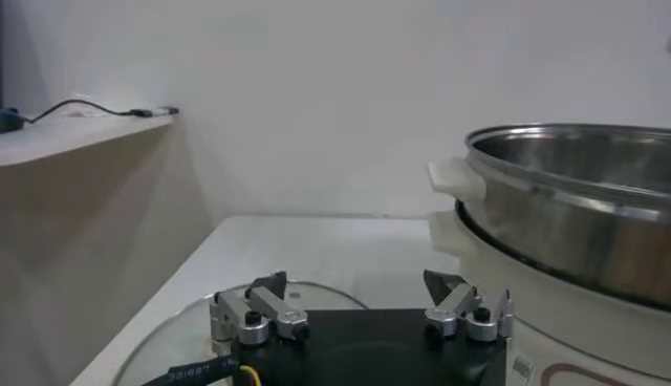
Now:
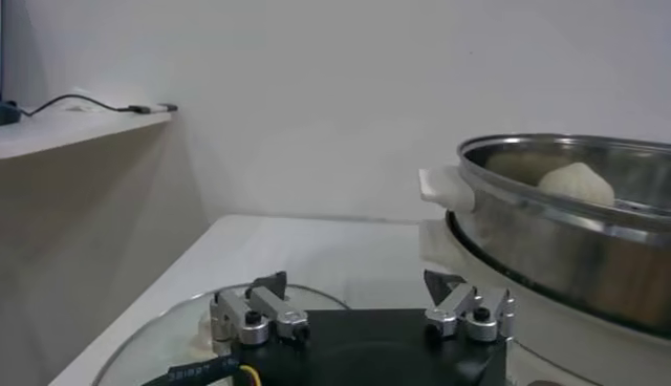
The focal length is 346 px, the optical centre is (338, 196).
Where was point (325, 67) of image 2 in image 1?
[325, 65]
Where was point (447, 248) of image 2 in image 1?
[457, 237]
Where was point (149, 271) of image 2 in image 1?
[155, 274]
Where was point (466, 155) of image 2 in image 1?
[474, 145]
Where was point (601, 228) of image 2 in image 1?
[612, 209]
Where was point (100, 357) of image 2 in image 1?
[116, 358]
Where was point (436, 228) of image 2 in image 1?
[446, 219]
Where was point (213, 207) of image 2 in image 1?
[217, 208]
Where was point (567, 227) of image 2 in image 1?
[579, 209]
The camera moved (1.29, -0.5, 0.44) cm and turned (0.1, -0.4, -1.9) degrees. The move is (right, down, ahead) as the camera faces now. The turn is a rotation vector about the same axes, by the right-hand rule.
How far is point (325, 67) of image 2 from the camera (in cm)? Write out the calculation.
In image 1: (325, 65)
Lens distortion: small
Corrected for the turn = (325, 65) rotated by (-0.1, 0.4, 1.9) degrees = (332, 65)
Shift in x = 332 − 325 = 7 px, too small to triangulate
Depth ≈ 61.6 cm
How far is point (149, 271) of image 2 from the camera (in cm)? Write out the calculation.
In image 1: (155, 274)
Lens distortion: small
Corrected for the turn = (155, 274) rotated by (-0.1, 0.4, 1.9) degrees = (156, 268)
Shift in x = 156 − 149 = 7 px, too small to triangulate
Depth ≈ 80.1 cm
